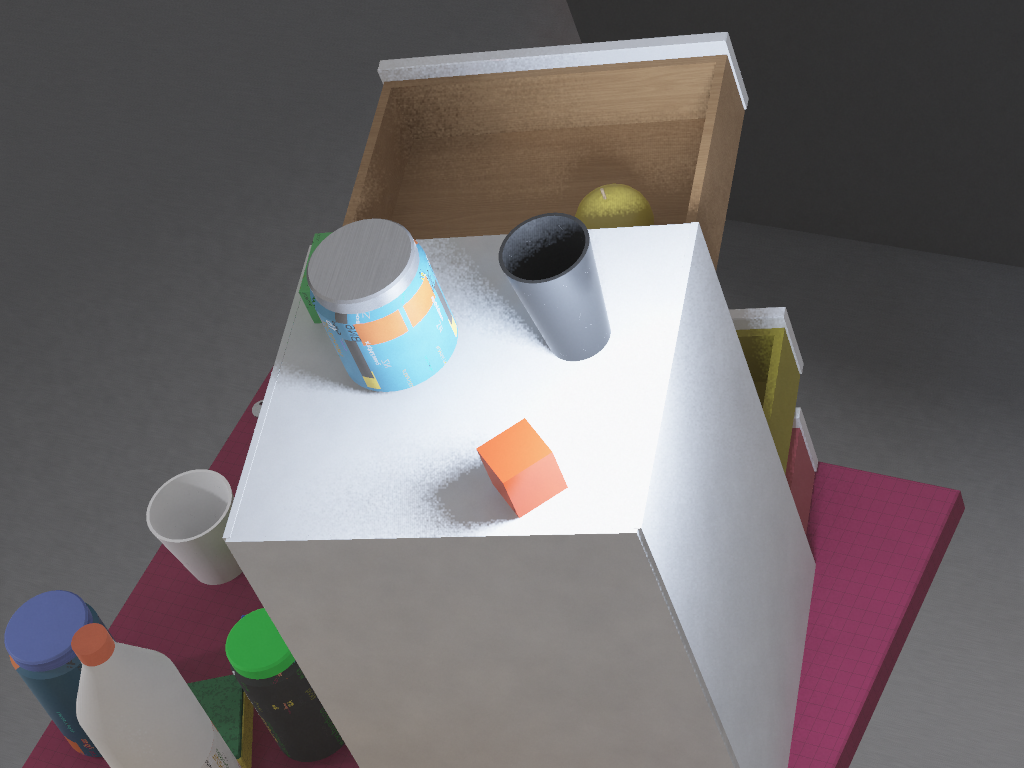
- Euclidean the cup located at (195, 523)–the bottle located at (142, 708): 0.4 m.
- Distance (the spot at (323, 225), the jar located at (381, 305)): 2.1 m.
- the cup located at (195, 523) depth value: 2.6 m.
